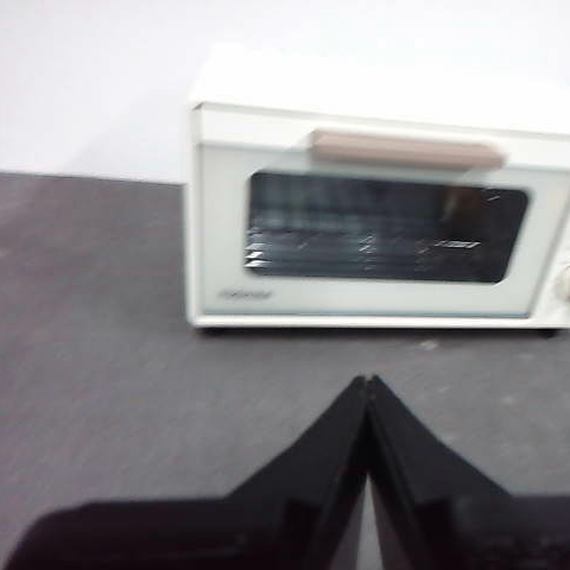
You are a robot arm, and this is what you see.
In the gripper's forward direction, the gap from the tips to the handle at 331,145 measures 259 mm.
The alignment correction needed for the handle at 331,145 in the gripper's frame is 24 mm to the left and 33 mm up.
